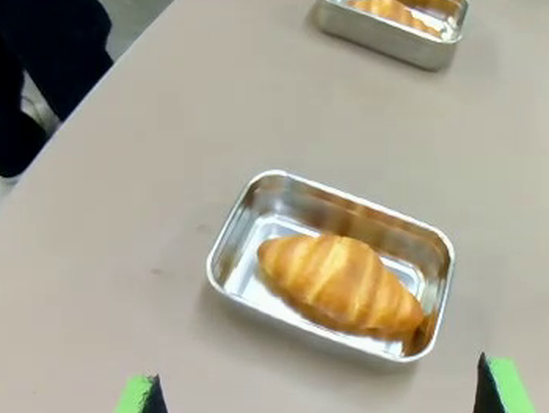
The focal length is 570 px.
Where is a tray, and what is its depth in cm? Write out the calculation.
Position in the image: (279, 204)
Opposite edges: (307, 336), (360, 200)
Size in pixels = √((360 - 307)² + (336 - 200)²) = 146 px
Real size ≈ 12.2 cm
Depth = focal length · real size / size in pixels = 570 · 12.2 / 146 = 47.6 cm
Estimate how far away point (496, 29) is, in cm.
75.1
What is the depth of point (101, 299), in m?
0.453
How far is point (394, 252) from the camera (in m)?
0.499
